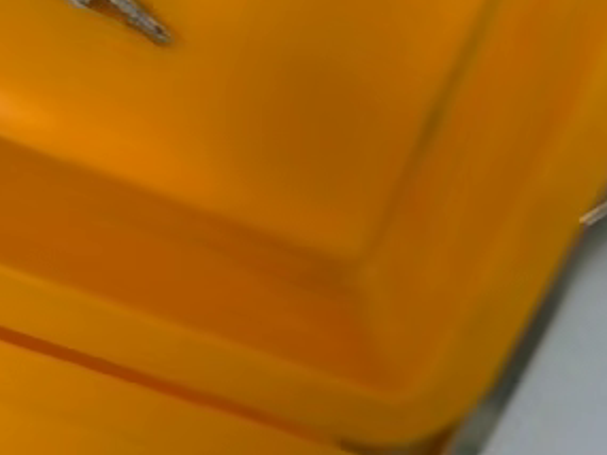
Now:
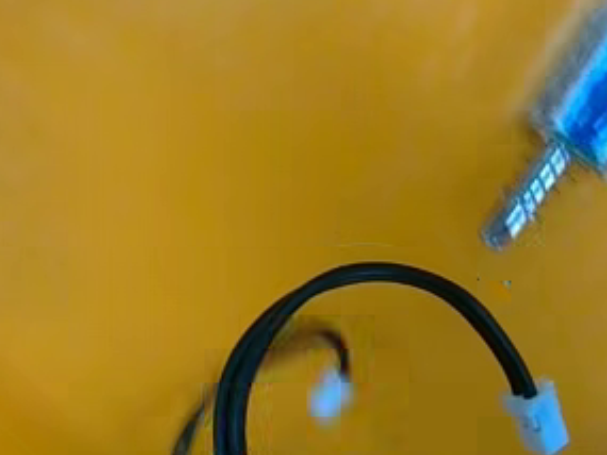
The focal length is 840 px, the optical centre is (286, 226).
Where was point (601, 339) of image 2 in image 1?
out of view
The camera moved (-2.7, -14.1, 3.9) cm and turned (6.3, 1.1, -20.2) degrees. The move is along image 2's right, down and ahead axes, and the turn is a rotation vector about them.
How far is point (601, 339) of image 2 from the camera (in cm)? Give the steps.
Match in image 1: out of view, so can't triangulate
Estimated depth ≈ 17.4 cm
